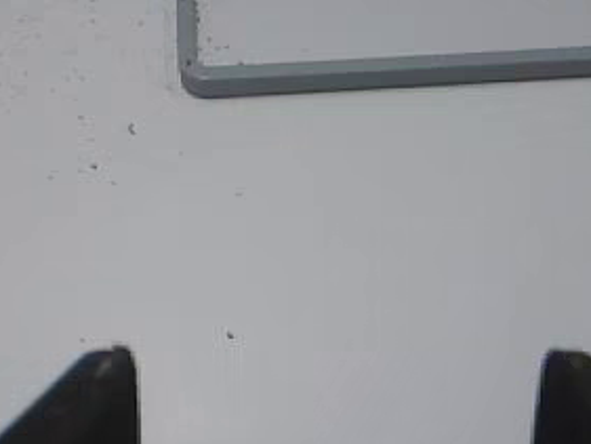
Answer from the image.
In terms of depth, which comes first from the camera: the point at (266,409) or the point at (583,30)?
point at (266,409)
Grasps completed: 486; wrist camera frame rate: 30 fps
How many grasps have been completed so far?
486 grasps
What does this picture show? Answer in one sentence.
A pale surface with scattered dark specks, a rounded corner of a grey frame or rim at the top, and two dark gripper fingers at the bottom edge.
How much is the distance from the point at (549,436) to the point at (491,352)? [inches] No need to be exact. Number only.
10
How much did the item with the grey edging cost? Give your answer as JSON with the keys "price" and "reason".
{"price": null, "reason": "The photo does not show what it cost, so I can't tell."}
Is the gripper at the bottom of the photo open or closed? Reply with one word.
Open
